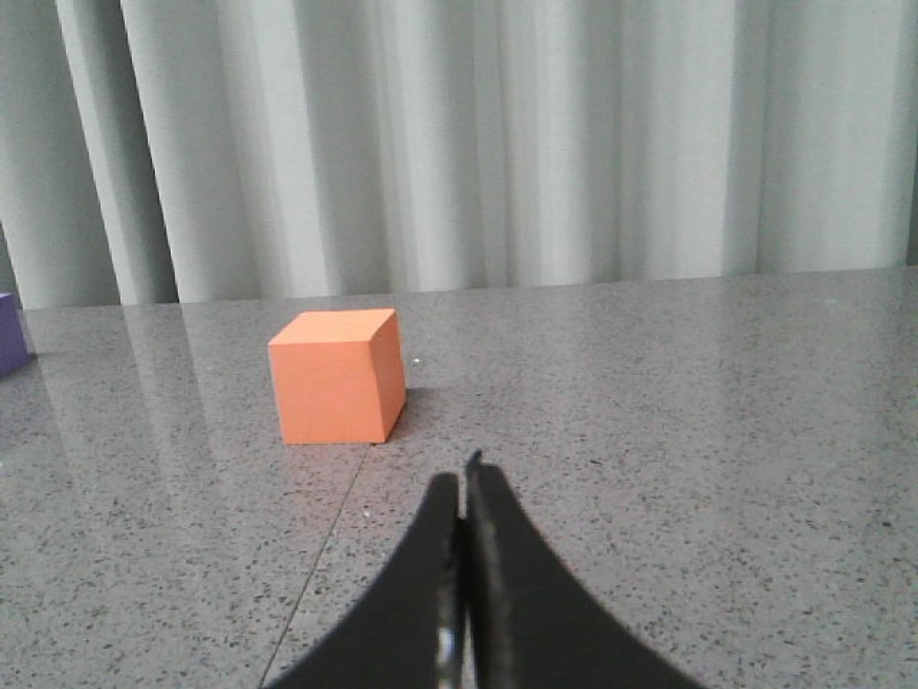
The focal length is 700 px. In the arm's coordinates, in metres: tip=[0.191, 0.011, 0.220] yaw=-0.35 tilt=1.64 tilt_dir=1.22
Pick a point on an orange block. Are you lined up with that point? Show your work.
Orange block: pixel (337, 376)
Going straight down, the gripper lands: below the image
Error right in the image ≈ -0.075 m
Error up in the image ≈ 0.263 m
Image right, in the arm's axes = (cos(yaw), sin(yaw)) = (cos(-0.35), sin(-0.35)) = (0.939, -0.343)
Image up, in the arm's axes = (-sin(yaw), cos(yaw)) = (0.343, 0.939)
Move = error right × image right + error up × image up = -0.075 × (0.939, -0.343) + 0.263 × (0.343, 0.939) = (0.020, 0.273) m
Target = tip + move = (0.191, 0.011) + (0.020, 0.273) = (0.211, 0.284) m
Distance to move = √(0.020² + 0.273²) = 0.274 m
Lined up (within 0.02 m)? 0.274 ≥ 0.02, so no
